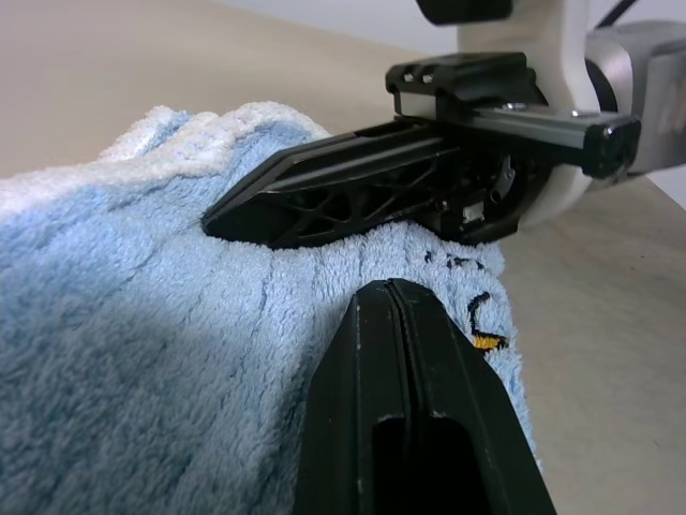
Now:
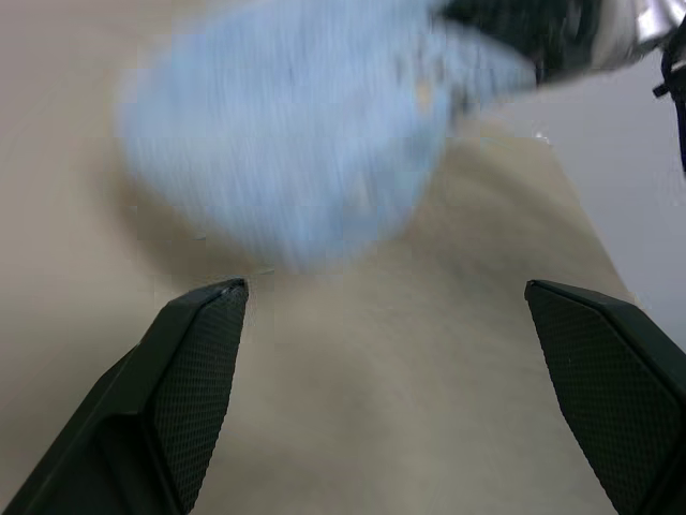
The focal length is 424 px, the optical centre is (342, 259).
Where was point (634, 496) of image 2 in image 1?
on the gripper
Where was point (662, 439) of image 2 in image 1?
on the gripper
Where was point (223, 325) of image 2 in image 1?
on the gripper
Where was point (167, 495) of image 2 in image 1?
on the gripper
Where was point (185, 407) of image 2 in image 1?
on the gripper
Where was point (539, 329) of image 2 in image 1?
on the gripper
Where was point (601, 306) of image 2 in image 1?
on the gripper
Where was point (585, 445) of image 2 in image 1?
on the gripper
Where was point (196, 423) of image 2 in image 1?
on the gripper
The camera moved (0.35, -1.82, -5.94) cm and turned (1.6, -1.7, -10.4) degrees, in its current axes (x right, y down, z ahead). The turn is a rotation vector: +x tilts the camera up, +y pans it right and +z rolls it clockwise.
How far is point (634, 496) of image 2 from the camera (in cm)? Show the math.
In image 1: it moves with the camera, so can't triangulate
Depth by eye: about 6.6 cm
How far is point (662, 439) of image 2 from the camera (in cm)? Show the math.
In image 1: it moves with the camera, so can't triangulate
Depth by eye: about 6.0 cm
